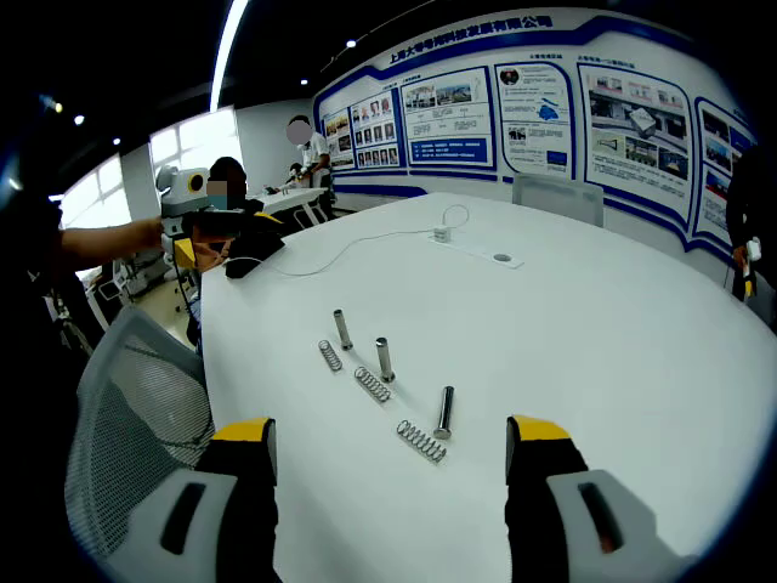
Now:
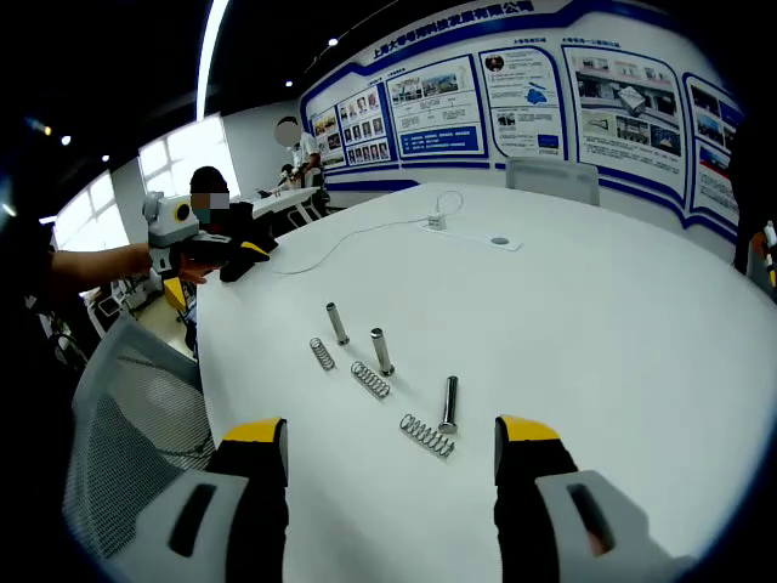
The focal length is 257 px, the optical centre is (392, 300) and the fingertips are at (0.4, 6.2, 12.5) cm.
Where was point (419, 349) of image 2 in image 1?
[419, 357]
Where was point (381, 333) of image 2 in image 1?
[386, 342]
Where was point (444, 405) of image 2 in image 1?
[440, 412]
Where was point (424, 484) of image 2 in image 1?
[417, 485]
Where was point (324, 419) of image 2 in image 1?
[327, 419]
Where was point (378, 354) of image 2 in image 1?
[381, 361]
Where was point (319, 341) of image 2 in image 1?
[328, 344]
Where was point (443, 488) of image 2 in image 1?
[435, 494]
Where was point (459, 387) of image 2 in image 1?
[455, 397]
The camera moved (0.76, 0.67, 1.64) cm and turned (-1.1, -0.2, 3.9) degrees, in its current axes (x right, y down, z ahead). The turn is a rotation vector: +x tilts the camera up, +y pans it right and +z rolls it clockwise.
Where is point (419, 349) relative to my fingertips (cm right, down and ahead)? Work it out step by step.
In image 1: (419, 357)
Lens distortion: small
With the camera's turn undone = (419, 357) rotated by (1.1, 0.2, -3.9) degrees = (423, 350)
Parallax in x = 423 - 419 = 4 px, too small to triangulate
Depth by eye: about 29.3 cm
Right of the camera = (x - centre x) * depth / focal length = (419 - 392) * 29.3 / 257 = 3.1 cm
Down from the camera = (y - centre y) * depth / focal length = (349 - 300) * 29.3 / 257 = 5.6 cm
Offset = (right, down, depth) - fingertips = (3.1, 5.6, 29.3) - (0.4, 6.2, 12.5) = (2.7, -0.6, 16.8) cm
If I closed now, would that point be between the fingertips? no
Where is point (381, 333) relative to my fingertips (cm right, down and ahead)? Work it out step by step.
In image 1: (386, 342)
Lens distortion: small
With the camera's turn undone = (386, 342) rotated by (1.1, 0.2, -3.9) degrees = (390, 337)
Parallax in x = 390 - 381 = 9 px, too small to triangulate
Depth by eye: about 23.9 cm
Right of the camera = (x - centre x) * depth / focal length = (381 - 392) * 23.9 / 257 = -1.0 cm
Down from the camera = (y - centre y) * depth / focal length = (333 - 300) * 23.9 / 257 = 3.1 cm
Offset = (right, down, depth) - fingertips = (-1.0, 3.1, 23.9) - (0.4, 6.2, 12.5) = (-1.4, -3.1, 11.4) cm
If I closed now, would that point be between the fingertips? no
